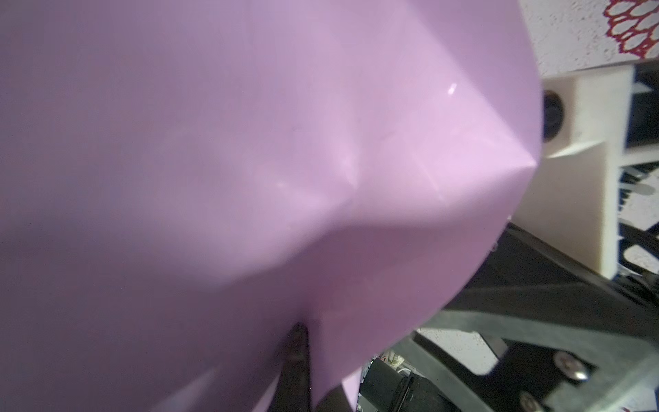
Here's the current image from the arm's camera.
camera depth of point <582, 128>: 64 millimeters
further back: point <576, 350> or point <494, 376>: Point <494, 376>
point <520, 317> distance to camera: 76 millimeters
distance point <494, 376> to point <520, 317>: 38 millimeters
